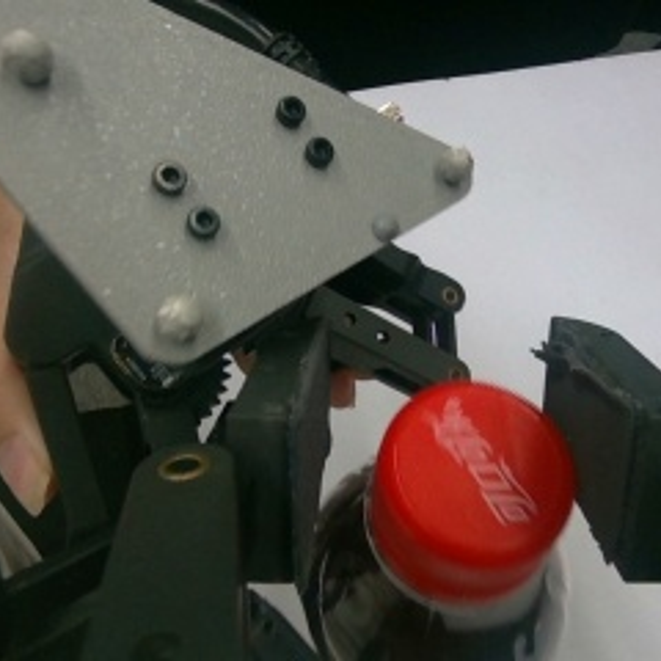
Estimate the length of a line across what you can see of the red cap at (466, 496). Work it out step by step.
Actual size ≈ 3.6 cm
Endpoints: (418, 592), (516, 398)
Apparent size = √((516 - 418)² + (592 - 398)²) = 217 px
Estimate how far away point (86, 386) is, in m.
0.103
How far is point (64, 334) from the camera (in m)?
0.097
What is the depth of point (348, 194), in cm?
7.6
